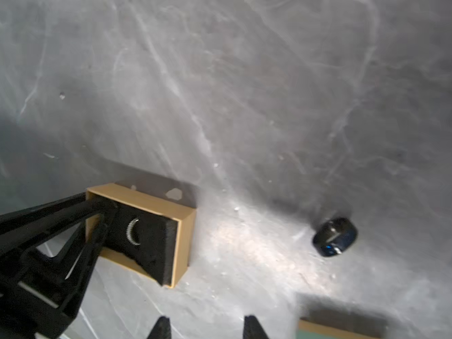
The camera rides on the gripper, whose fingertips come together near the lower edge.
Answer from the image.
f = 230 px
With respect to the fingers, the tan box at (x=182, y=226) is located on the left.
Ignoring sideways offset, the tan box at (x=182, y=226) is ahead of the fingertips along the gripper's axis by 0.064 metres.
